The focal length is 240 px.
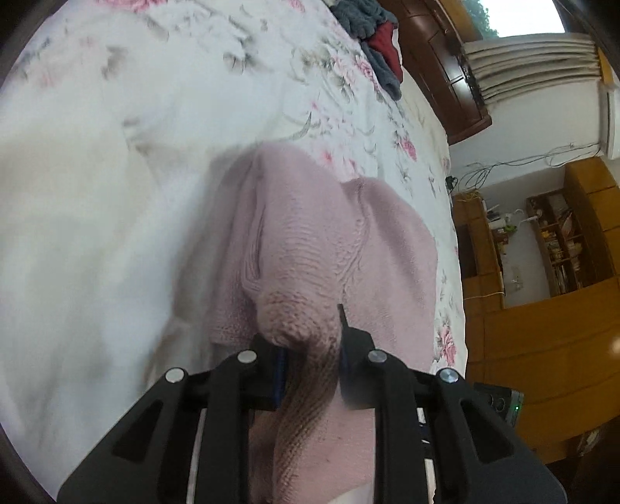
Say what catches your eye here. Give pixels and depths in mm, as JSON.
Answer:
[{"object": "pale pink ribbed knit sweater", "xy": [310, 240], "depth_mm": 106}, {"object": "white floral bedspread", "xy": [116, 194], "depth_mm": 80}]

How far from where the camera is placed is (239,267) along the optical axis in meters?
0.124

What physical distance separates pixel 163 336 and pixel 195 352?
0.020 metres

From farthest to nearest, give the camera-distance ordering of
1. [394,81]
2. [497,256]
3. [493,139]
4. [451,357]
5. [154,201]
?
[497,256] → [493,139] → [394,81] → [451,357] → [154,201]

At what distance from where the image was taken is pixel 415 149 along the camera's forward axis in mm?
658

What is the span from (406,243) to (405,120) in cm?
71.8

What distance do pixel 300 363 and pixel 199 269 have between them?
0.071m

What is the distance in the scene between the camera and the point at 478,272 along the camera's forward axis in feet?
5.234

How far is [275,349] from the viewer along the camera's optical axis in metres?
0.080

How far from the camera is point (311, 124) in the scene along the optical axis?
24.1 centimetres

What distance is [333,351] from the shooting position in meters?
0.085

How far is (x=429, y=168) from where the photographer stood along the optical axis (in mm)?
772

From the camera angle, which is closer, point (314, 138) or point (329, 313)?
point (329, 313)

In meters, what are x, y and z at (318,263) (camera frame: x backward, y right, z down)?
(-0.101, 0.003, 0.004)

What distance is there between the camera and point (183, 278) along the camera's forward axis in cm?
10.5

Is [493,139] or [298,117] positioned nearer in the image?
[298,117]

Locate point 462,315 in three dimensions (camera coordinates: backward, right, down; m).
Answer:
(-0.751, 0.578, 0.231)

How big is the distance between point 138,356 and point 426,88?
1.739 metres
